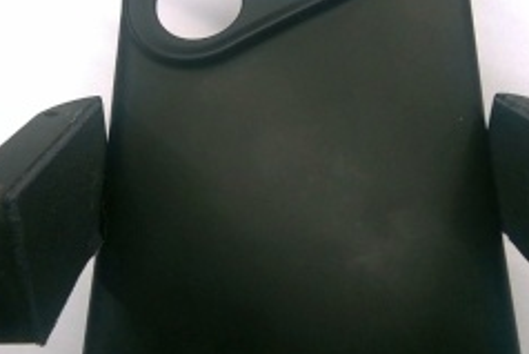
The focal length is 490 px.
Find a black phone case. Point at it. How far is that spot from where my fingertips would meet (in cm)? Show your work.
Where the fingertips would meet: at (299, 161), depth ≈ 11.2 cm
Black phone case: at (303, 272), depth ≈ 9.0 cm
Forward = object depth - fingertip depth = 9.0 - 11.2 = -2.2 cm
Right of the fingertips ≈ -0.1 cm
Down from the fingertips ≈ 2.0 cm
Straight-line distance = sqrt(forward^2 + right^2 + down^2) = sqrt((-2.2)^2 + (-0.1)^2 + 2.0^2) = 3.0 cm
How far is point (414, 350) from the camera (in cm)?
8.6
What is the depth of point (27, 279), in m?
0.07
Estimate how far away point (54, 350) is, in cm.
13.1
